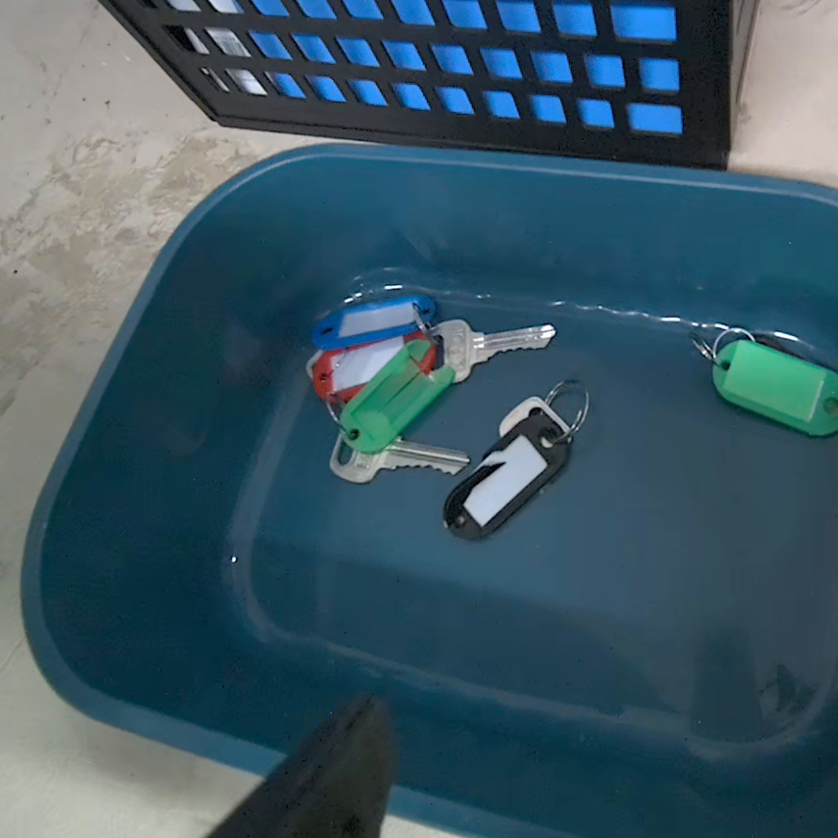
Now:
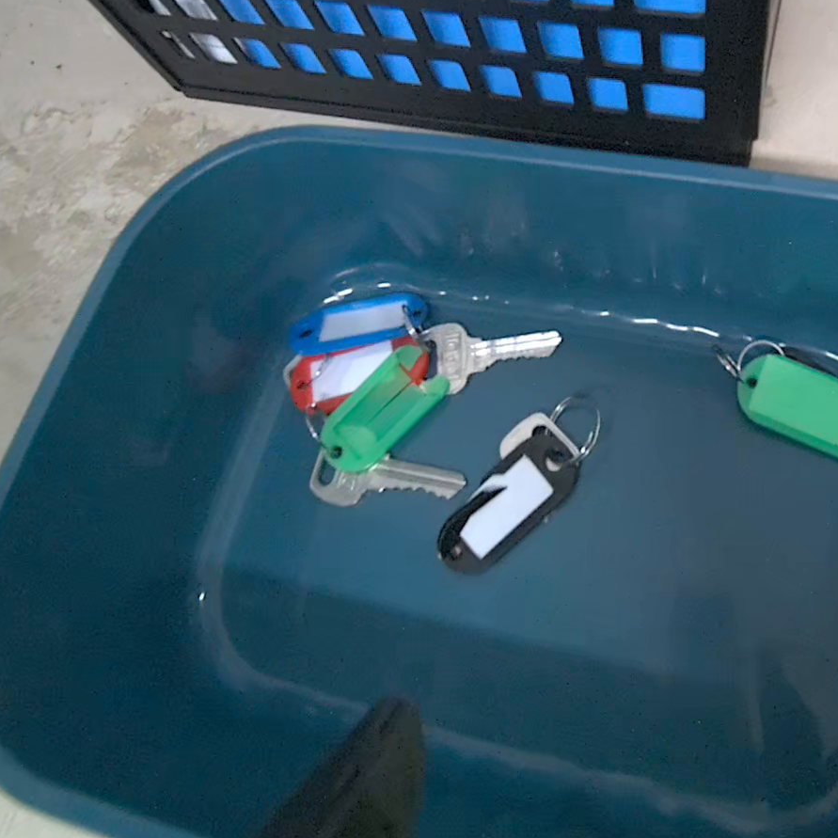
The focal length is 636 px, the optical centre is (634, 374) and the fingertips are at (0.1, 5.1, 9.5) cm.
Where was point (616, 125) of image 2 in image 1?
[604, 141]
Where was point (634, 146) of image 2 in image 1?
[620, 158]
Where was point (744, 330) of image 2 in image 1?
[719, 319]
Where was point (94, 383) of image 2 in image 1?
[139, 380]
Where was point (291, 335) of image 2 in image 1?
[313, 332]
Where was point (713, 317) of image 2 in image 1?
[691, 308]
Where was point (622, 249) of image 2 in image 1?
[609, 249]
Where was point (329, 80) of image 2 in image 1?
[348, 107]
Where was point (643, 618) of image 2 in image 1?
[629, 577]
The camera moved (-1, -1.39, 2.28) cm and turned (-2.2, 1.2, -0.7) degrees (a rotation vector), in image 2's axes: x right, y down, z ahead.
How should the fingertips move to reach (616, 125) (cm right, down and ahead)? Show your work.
Match in image 1: (604, 141)
Lens distortion: small
Without the rotation = (604, 141) rotated by (2.2, -1.2, 0.7) degrees = (593, 112)
Parallax in x = 593 - 616 = -23 px
Pixels from centre = 593 - 634 = -41 px
Depth = (focal length * move right - pixels from centre * move ahead) / parallax = (636 * (-1) - (-41) * 2.28) / (-23) = (-636 - (-93.48)) / (-23) = -542.52 / (-23) = 23.6 cm
Right of the camera ~ -0.7 cm
Down from the camera ~ -8.6 cm
Offset = (right, down, depth) - fingertips = (-0.7, -8.6, 23.6) - (0.1, 5.1, 9.5) = (-0.8, -13.7, 14.1) cm
Would the fingertips close on that exact spot? no
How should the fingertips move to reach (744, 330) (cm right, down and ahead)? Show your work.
Match in image 1: (719, 319)
Lens distortion: small
Without the rotation = (719, 319) rotated by (2.2, -1.2, 0.7) degrees = (707, 295)
Parallax in x = 707 - 744 = -37 px
Pixels from centre = 707 - 634 = 73 px
Depth = (focal length * move right - pixels from centre * move ahead) / parallax = (636 * (-1) - 73 * 2.28) / (-37) = (-636 - 166.44) / (-37) = -802.44 / (-37) = 21.7 cm
Right of the camera = (x - centre x) * depth / focal length = (744 - 634) * 21.7 / 636 = 3.8 cm
Down from the camera = (y - centre y) * depth / focal length = (330 - 374) * 21.7 / 636 = -1.5 cm
Offset = (right, down, depth) - fingertips = (3.8, -1.5, 21.7) - (0.1, 5.1, 9.5) = (3.7, -6.6, 12.2) cm
Would the fingertips close on that exact spot? no
